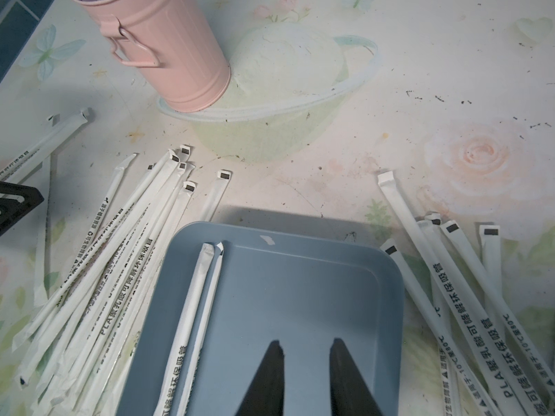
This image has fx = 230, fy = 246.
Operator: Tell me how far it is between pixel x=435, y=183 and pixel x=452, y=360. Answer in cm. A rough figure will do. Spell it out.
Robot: Fourteen centimetres.
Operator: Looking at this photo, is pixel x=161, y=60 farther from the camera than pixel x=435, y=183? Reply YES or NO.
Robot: YES.
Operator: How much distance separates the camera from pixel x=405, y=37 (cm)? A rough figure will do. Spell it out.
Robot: Twenty-seven centimetres.
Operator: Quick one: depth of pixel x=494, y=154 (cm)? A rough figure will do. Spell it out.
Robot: Twenty centimetres.
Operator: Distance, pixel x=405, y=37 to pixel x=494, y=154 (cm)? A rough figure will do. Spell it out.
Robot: Seventeen centimetres.
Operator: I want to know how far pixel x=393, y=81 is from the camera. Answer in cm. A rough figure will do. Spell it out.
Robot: Twenty-five centimetres.
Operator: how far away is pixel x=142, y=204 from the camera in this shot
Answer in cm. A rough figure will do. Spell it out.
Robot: Twenty-eight centimetres.
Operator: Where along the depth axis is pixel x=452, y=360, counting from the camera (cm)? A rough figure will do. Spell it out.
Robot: Fifteen centimetres.
